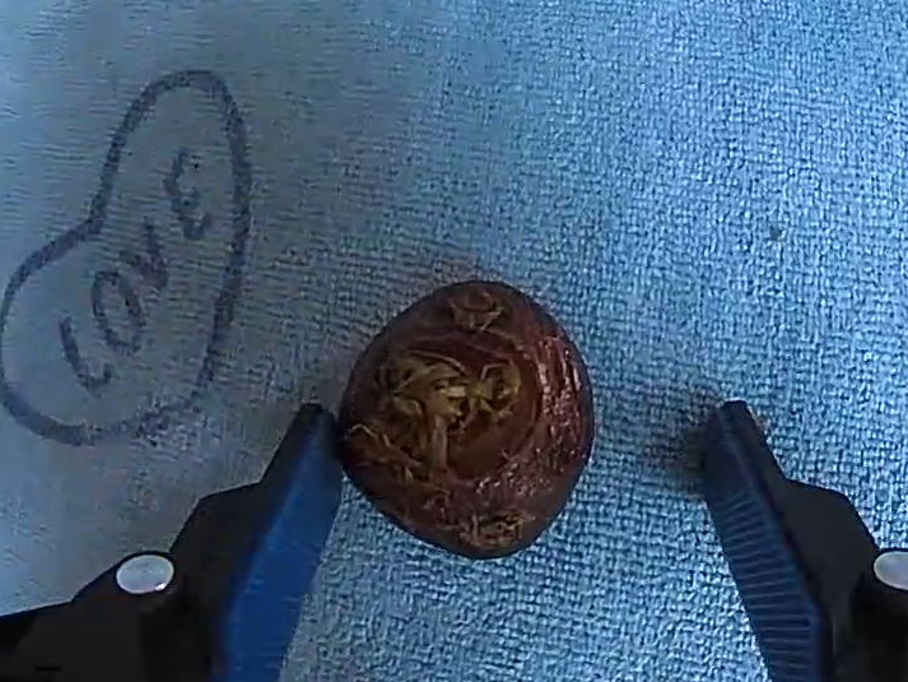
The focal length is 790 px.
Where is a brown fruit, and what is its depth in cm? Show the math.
Location: (464, 411)
Edges: (382, 511), (562, 330)
Size in pixels = √((562 - 382)² + (511 - 330)²) = 255 px
True size ≈ 3.8 cm
Distance = focal length × true size / size in pixels = 790 × 3.8 / 255 = 11.8 cm
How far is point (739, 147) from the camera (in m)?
0.133
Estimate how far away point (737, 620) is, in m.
0.109
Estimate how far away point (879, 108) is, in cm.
13.1
